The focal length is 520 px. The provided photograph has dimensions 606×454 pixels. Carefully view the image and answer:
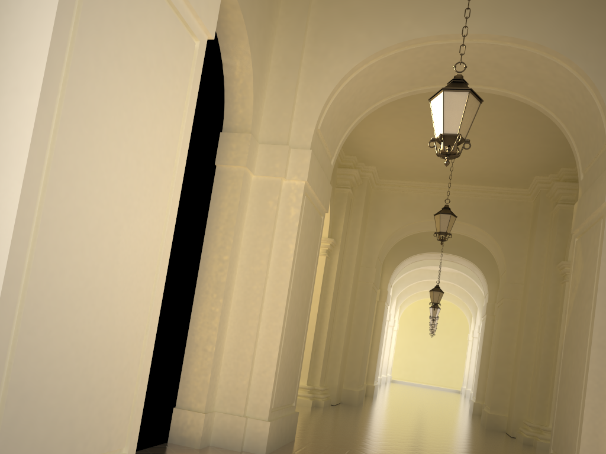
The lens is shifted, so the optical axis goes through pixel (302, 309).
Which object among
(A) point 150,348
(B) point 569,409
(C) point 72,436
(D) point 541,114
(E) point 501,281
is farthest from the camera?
(E) point 501,281

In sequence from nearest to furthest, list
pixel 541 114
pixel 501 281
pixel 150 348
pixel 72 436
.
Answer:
pixel 72 436
pixel 150 348
pixel 541 114
pixel 501 281

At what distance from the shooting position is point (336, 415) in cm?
1185

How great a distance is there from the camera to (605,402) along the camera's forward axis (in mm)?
5716

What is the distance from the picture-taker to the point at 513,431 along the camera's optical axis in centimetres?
1279

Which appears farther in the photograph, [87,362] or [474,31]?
[474,31]

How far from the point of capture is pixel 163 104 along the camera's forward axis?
3376 millimetres

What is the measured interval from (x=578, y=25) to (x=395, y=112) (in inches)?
195

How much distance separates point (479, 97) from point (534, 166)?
8.90 metres

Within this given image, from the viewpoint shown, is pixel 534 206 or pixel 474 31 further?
pixel 534 206

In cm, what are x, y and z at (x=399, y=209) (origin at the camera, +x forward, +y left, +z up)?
(1509, -280, 291)

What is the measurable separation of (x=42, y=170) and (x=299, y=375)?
5.77 m

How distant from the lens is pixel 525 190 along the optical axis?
14.1 metres

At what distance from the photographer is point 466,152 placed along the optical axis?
486 inches

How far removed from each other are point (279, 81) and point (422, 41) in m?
1.92

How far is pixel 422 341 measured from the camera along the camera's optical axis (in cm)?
4048

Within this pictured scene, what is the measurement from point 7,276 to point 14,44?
1119 mm

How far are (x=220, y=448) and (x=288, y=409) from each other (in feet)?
4.38

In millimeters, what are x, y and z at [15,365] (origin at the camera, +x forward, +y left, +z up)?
(2459, 1363, -263)

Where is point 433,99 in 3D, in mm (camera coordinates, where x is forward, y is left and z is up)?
(4910, -1236, 1992)

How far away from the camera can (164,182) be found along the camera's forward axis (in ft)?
11.5

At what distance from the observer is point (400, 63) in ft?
23.5

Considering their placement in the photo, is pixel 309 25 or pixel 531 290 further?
pixel 531 290
